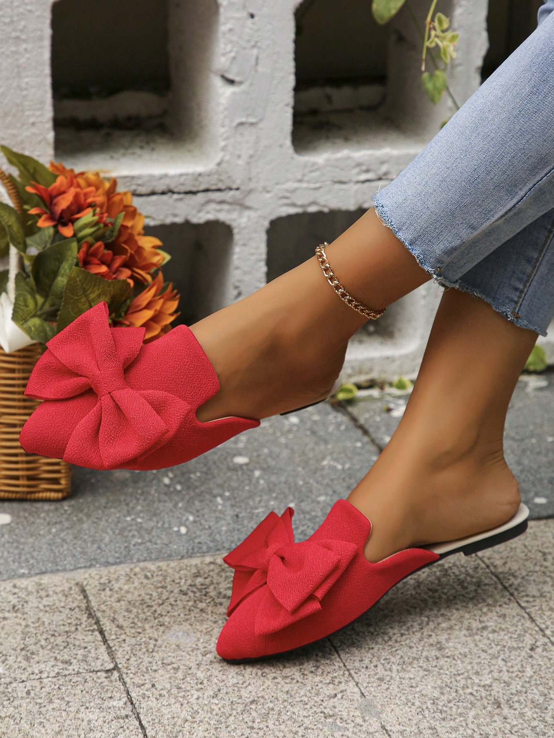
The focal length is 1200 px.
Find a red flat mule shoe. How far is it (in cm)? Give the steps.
Position in the image: (321, 579)
Edges: (228, 610), (526, 508)
Apparent span = sqrt((526 - 228)^2 + (610 - 508)^2) = 315 px
Actual span: about 22.2 cm
Distance from the camera = focal length * actual span / apparent span = 1200 * 22.2 / 315 = 84.6 cm
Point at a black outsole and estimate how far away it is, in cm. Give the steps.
Position in the image: (461, 550)
Edges: (226, 662), (527, 521)
Apparent span = sqrt((527 - 226)^2 + (662 - 521)^2) = 332 px
Actual span: about 25.1 cm
Distance from the camera = focal length * actual span / apparent span = 1200 * 25.1 / 332 = 90.7 cm
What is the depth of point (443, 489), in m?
0.879
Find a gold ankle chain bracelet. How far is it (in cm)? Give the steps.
Position in the image: (341, 288)
Edges: (316, 247), (371, 319)
Apparent span = sqrt((371 - 316)^2 + (319 - 247)^2) = 91 px
Actual span: about 6.3 cm
Distance from the camera = focal length * actual span / apparent span = 1200 * 6.3 / 91 = 83.1 cm
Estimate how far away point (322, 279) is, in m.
0.825
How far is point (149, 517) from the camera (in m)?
1.039
